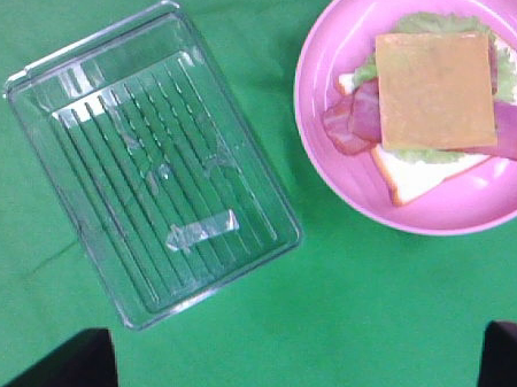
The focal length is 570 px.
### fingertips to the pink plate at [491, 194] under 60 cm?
yes

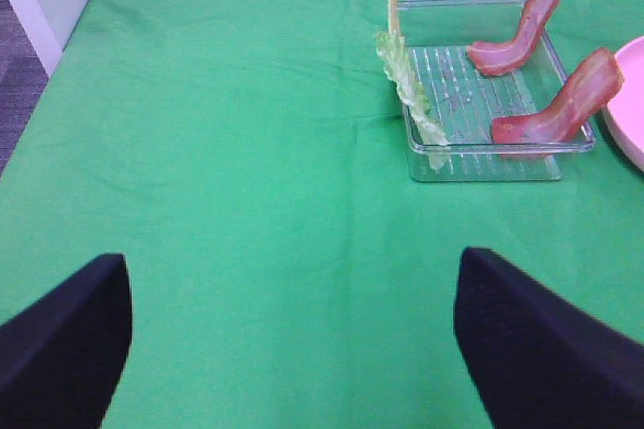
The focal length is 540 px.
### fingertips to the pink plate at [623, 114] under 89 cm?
yes

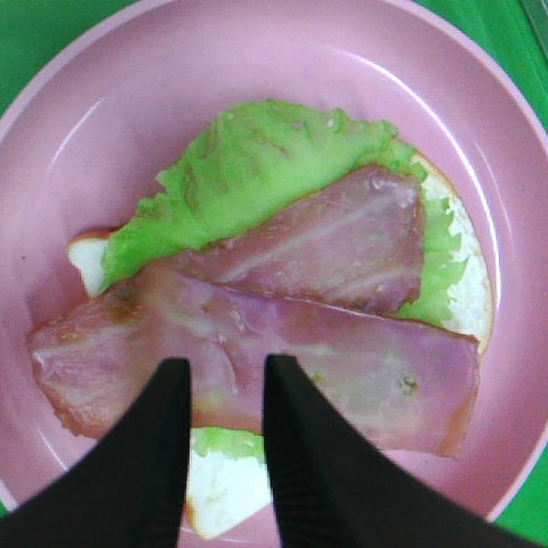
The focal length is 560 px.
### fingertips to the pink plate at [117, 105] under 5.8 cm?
no

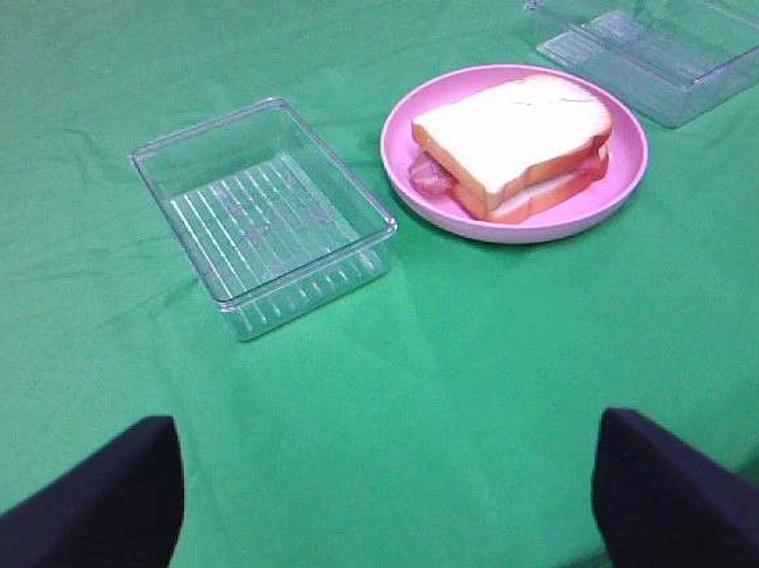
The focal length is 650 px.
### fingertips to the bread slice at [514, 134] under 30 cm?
no

